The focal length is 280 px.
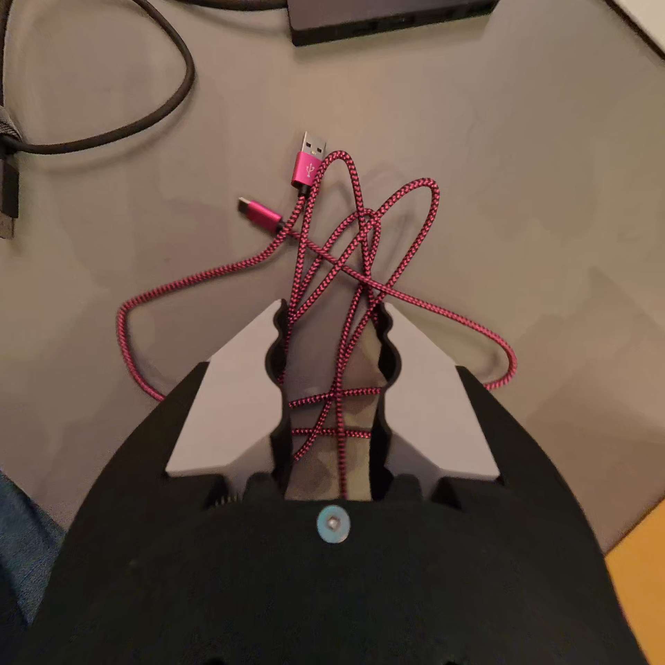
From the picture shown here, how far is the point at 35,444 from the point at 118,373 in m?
0.061

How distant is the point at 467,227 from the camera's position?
0.153m

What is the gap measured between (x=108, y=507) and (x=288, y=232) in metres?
0.127

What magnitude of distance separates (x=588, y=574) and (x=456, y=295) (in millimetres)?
126

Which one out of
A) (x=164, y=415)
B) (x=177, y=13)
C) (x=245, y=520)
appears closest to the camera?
(x=245, y=520)

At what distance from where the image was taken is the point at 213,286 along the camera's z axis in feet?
0.504

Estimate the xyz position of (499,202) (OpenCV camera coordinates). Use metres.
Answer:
(0.091, -0.071, 0.152)

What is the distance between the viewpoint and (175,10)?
0.147 metres

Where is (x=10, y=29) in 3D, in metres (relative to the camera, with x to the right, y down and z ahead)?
(-0.169, -0.159, 0.147)

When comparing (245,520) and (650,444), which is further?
(650,444)

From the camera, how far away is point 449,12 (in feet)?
0.466

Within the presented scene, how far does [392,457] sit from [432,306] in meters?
0.093

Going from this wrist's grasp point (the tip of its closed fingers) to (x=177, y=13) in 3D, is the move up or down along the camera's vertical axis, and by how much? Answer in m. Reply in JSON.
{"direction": "up", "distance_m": 0.154}

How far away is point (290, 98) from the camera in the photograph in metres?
0.150

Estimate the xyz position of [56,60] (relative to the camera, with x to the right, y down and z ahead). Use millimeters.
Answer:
(-146, -144, 148)

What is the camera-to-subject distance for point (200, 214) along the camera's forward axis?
5.98 inches

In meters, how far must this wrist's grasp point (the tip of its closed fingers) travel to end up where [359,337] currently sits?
0.023

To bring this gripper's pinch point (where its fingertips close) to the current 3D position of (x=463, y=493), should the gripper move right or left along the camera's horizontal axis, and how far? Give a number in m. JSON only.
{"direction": "right", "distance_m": 0.027}

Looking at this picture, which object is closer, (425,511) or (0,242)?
(425,511)

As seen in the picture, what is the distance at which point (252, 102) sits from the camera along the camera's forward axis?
0.491ft

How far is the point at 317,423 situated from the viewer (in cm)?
15.3

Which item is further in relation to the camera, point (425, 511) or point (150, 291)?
point (150, 291)

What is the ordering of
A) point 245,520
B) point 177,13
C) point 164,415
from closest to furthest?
point 245,520 < point 164,415 < point 177,13

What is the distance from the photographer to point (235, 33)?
148 mm

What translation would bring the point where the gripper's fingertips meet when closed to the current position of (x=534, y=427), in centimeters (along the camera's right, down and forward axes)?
(11.3, 6.8, 0.4)

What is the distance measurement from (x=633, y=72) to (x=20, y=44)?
326mm

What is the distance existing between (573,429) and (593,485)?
3.4cm
